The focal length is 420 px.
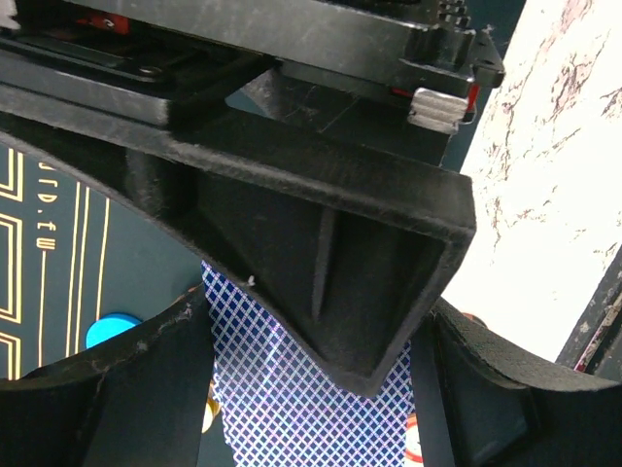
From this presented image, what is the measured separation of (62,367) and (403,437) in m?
0.111

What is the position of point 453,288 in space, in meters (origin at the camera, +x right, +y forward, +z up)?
(0.083, 0.240, -0.032)

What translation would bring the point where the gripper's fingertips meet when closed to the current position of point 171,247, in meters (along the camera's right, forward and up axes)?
(-0.086, 0.113, 0.012)

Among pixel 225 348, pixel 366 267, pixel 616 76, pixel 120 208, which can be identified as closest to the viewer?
pixel 366 267

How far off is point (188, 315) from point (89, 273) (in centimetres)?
20.1

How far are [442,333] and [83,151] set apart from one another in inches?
3.45

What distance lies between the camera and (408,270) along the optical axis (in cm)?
8.8

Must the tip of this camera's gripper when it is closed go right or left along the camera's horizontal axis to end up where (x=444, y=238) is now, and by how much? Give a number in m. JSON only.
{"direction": "right", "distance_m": 0.020}

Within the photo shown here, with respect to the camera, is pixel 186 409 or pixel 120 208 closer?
pixel 186 409

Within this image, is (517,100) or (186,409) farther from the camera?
(517,100)

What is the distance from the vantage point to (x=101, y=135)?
2.96 inches

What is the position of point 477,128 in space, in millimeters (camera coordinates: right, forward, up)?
(85, 210, 53)

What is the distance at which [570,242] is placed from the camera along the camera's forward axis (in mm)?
220

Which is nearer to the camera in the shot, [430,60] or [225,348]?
[430,60]

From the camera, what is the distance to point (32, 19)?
0.078m

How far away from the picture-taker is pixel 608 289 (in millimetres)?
225

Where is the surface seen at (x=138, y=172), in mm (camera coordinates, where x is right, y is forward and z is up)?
(-33, 84, 12)

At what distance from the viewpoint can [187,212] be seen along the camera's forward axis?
0.094 m

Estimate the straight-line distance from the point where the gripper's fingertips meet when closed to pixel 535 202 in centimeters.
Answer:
14.0

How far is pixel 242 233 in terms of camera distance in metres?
0.096

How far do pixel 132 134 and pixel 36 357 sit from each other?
308mm

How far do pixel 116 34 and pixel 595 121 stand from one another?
0.212 m

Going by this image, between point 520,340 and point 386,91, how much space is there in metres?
0.208

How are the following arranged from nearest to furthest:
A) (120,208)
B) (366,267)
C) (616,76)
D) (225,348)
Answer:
(366,267)
(225,348)
(616,76)
(120,208)

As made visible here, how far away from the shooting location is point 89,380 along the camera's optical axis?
0.068 metres

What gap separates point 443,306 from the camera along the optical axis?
0.113 meters

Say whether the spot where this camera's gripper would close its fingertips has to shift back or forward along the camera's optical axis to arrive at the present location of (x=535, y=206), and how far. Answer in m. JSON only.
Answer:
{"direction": "forward", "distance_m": 0.068}
